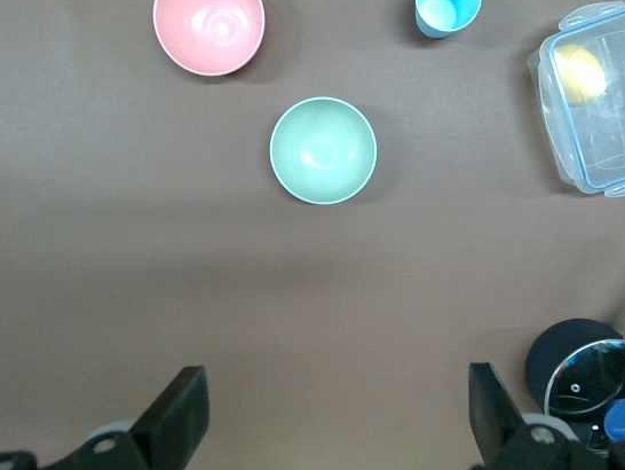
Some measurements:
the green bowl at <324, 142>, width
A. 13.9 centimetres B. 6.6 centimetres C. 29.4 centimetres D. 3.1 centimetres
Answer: A
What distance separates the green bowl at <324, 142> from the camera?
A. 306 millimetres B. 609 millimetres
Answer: B
